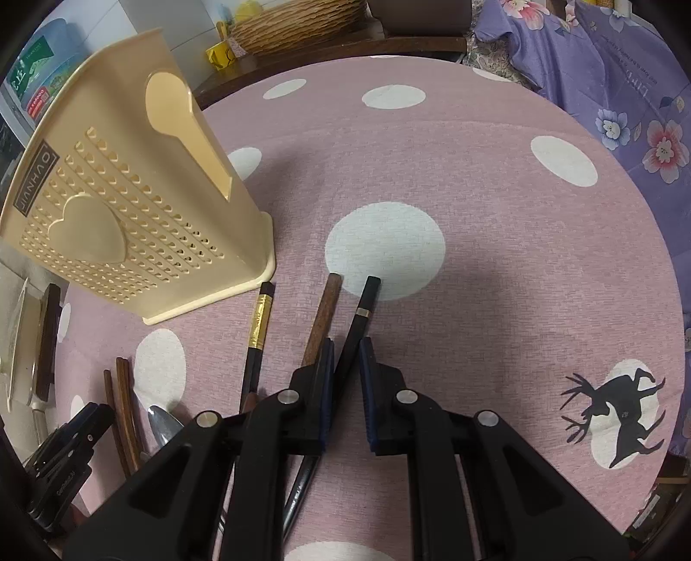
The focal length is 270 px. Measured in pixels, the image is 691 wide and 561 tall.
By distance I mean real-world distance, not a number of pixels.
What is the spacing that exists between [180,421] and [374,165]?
23.1cm

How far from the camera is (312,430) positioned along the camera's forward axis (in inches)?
2.58

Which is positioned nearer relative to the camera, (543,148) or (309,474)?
(309,474)

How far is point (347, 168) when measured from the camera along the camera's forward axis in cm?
19.5

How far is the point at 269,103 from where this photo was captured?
1.001 ft

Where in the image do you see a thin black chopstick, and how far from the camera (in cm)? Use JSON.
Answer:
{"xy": [361, 315], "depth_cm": 13.5}

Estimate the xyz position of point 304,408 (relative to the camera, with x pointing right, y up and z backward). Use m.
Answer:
(-0.013, -0.040, -0.075)

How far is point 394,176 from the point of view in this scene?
0.590 feet

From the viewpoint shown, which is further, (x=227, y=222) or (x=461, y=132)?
(x=461, y=132)

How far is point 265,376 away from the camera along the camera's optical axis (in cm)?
13.6

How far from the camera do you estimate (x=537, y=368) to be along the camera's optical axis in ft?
0.338

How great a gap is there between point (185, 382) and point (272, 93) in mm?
397

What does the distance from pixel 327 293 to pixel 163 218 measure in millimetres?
93

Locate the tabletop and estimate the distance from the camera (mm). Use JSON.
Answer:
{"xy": [497, 259], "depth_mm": 134}

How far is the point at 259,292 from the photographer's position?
0.154 meters

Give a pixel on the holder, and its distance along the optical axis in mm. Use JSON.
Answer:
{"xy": [130, 225], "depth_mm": 91}

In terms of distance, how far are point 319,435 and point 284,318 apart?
0.300 feet

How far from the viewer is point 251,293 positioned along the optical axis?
163 millimetres

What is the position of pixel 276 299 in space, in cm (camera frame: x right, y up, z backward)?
(-4.2, -1.2, -15.6)

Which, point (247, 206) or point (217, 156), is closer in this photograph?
point (217, 156)
